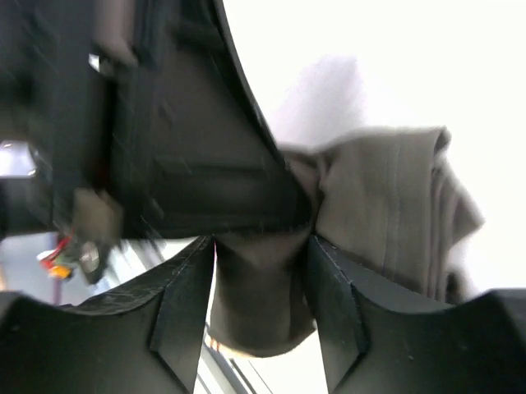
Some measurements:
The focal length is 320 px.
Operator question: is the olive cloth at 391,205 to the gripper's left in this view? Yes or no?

no

